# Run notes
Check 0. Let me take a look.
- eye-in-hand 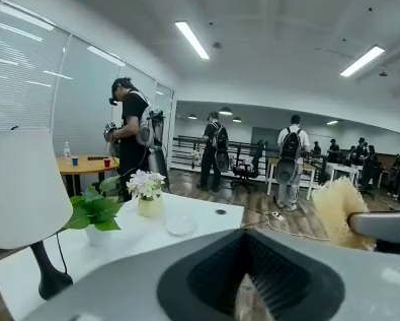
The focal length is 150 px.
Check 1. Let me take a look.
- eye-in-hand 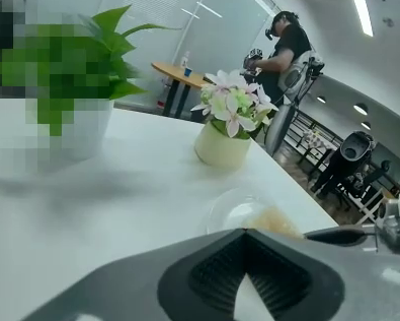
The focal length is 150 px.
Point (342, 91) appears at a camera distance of 2.6 meters.
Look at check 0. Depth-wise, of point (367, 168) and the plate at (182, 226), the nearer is the plate at (182, 226).
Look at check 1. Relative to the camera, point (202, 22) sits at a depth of 1.6 meters.
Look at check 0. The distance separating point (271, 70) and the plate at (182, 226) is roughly 4.2 meters.
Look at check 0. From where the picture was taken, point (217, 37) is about 3.1 meters away.
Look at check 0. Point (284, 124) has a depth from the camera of 4.0 meters.
